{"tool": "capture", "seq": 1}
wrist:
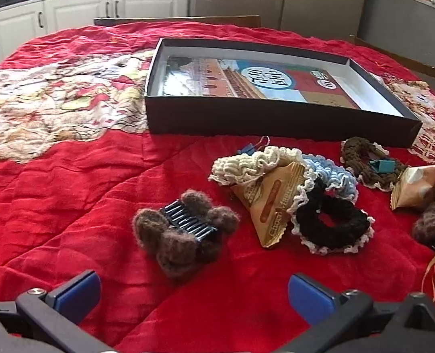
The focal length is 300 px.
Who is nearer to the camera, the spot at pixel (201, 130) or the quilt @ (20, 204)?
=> The quilt @ (20, 204).
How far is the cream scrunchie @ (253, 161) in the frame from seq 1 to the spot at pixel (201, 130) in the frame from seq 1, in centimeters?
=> 10.1 cm.
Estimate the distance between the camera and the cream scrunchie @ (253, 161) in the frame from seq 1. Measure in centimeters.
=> 20.1 cm.
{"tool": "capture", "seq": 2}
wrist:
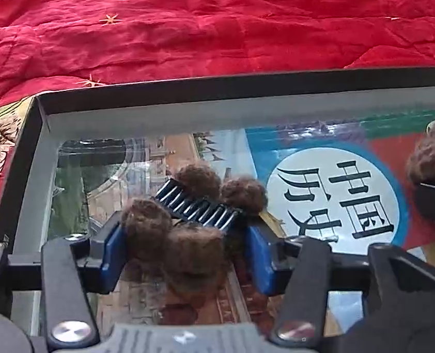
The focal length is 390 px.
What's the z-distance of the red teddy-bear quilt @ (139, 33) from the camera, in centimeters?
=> 29.3 cm.
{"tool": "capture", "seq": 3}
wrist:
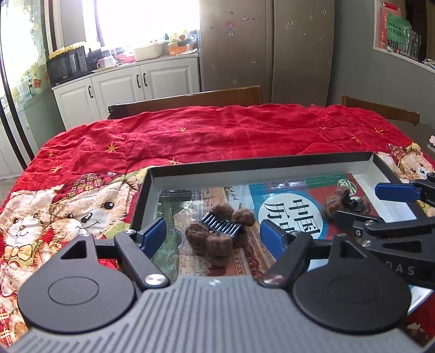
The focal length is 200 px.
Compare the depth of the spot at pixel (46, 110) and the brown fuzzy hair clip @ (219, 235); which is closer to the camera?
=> The brown fuzzy hair clip @ (219, 235).
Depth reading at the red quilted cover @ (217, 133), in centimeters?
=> 33.8 cm.
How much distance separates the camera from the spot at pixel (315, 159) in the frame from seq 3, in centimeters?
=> 23.4 cm.
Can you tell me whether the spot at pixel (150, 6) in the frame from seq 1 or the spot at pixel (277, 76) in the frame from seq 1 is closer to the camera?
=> The spot at pixel (277, 76) in the frame from seq 1.
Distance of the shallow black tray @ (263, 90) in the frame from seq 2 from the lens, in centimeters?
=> 21.0 cm.
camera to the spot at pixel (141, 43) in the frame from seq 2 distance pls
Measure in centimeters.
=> 28.6 cm.
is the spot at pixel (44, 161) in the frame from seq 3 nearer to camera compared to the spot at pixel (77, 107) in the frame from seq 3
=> Yes.
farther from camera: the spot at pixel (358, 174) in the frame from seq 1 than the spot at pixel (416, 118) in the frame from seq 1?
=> No.
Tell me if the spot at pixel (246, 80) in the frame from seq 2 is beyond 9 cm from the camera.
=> Yes.
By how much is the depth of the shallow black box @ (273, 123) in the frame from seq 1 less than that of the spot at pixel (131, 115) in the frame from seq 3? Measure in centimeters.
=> 25.4 cm.
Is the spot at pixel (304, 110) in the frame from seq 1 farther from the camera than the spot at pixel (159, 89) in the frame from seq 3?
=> No.
